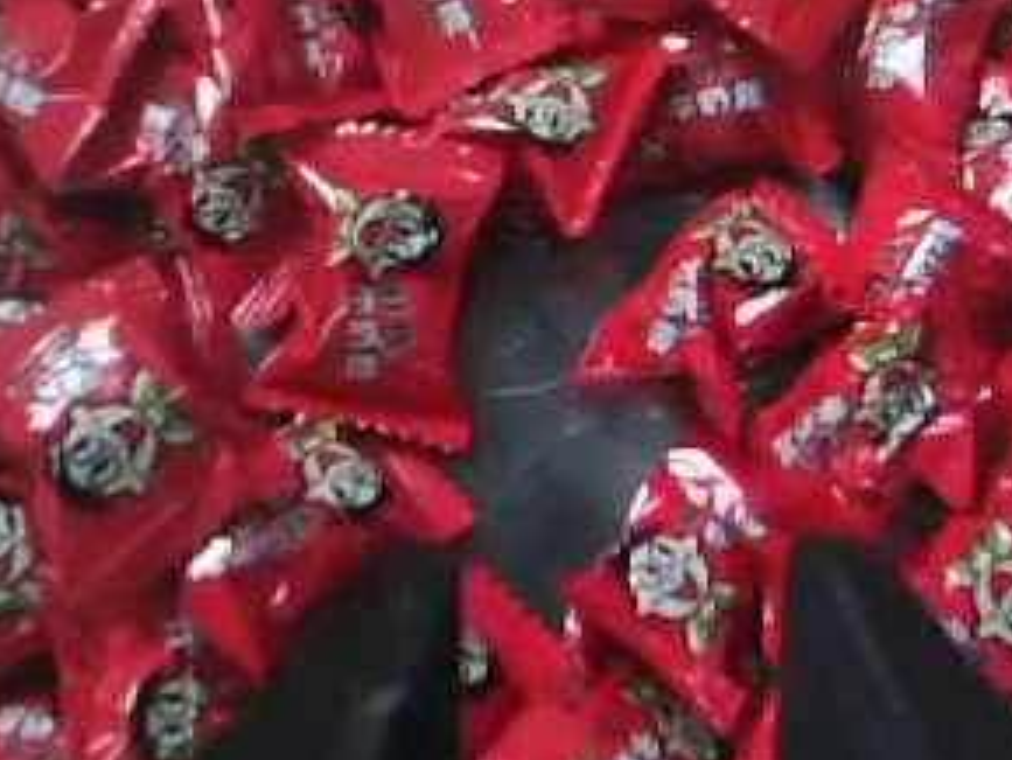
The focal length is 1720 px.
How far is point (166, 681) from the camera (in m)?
0.208
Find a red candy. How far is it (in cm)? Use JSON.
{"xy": [397, 201], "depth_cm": 22.7}
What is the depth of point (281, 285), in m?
0.230
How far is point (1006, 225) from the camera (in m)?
0.227
